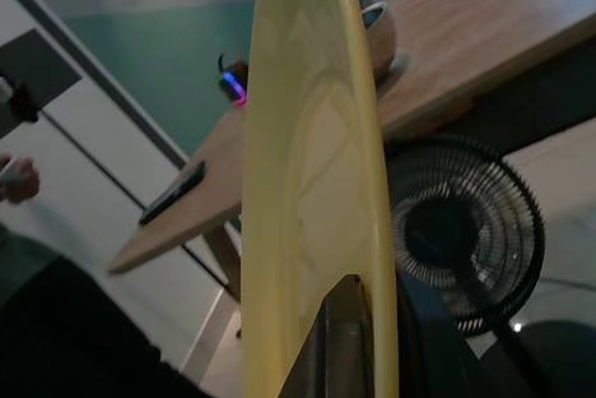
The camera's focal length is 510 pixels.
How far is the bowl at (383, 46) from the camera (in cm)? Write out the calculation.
Physical size ≈ 8.3 cm
Edges: (375, 4), (388, 71)
Apparent size = sqrt((388 - 375)^2 + (71 - 4)^2) = 68 px
Distance = focal length * physical size / apparent size = 510 * 8.3 / 68 = 62.2 cm
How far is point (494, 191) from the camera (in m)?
0.76
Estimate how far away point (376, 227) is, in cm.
7.5
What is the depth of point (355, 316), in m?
0.08
